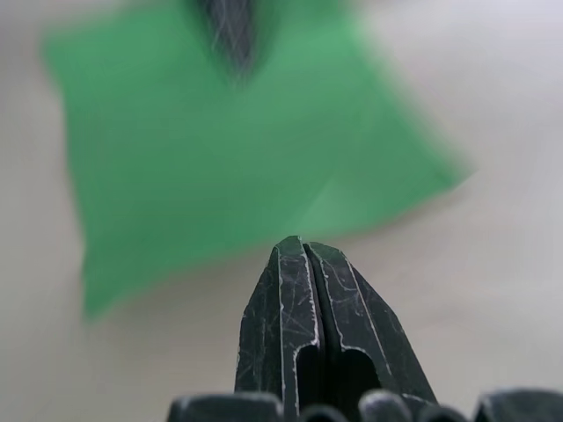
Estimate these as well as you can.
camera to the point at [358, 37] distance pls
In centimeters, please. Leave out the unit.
16.8
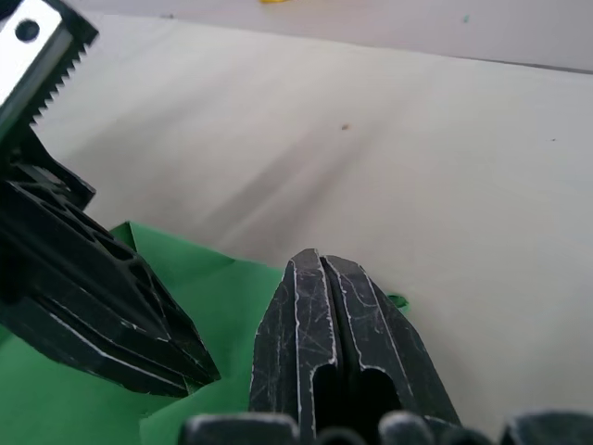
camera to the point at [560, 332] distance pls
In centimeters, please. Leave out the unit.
9.6
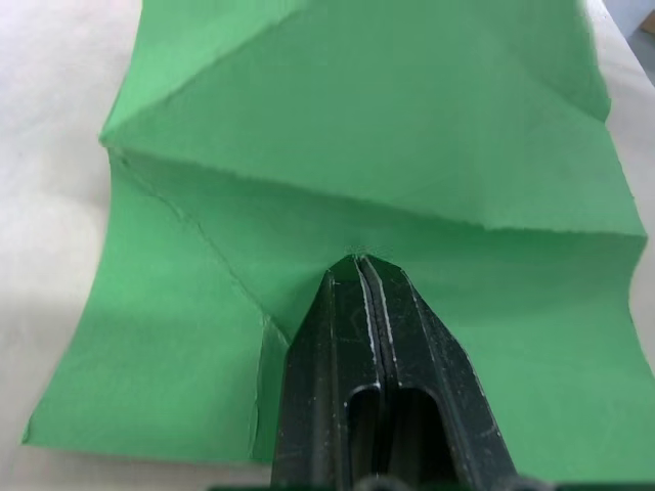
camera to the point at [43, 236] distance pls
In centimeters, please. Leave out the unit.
9.2
